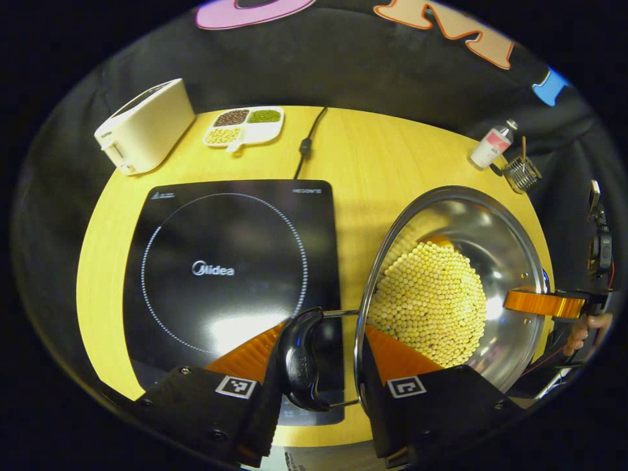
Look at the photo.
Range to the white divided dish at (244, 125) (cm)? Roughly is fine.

Estimated at 35 centimeters.

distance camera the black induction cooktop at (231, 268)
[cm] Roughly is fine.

Depth: 19 centimeters.

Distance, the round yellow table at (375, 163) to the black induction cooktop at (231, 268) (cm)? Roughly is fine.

Roughly 31 centimeters in a straight line.

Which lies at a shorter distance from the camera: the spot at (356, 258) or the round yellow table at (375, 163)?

The spot at (356, 258), it seems.

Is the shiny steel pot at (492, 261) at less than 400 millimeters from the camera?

yes

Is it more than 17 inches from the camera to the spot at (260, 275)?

no

